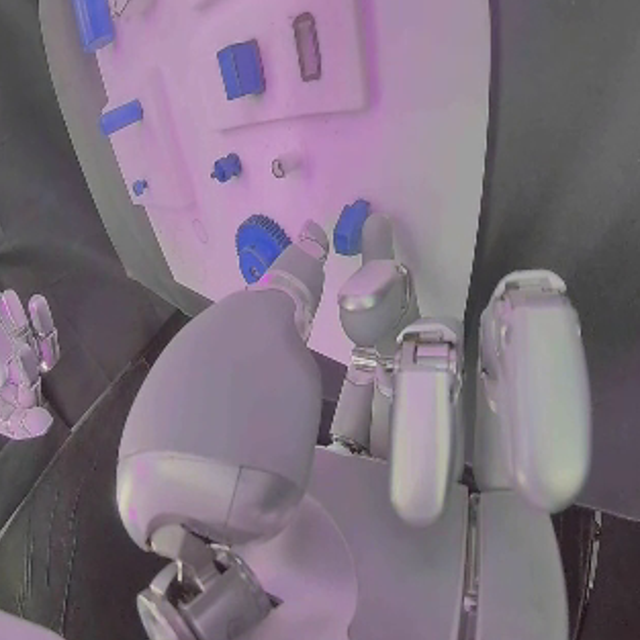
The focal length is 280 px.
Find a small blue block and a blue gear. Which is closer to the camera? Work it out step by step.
Small blue block: pixel (240, 64), depth ~ 11.6 cm
Blue gear: pixel (260, 240), depth ~ 19.1 cm
Comparison: 11.6 < 19.1
Closer: small blue block
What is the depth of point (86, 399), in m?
0.927
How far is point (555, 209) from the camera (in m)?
0.096
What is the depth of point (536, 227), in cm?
10.5
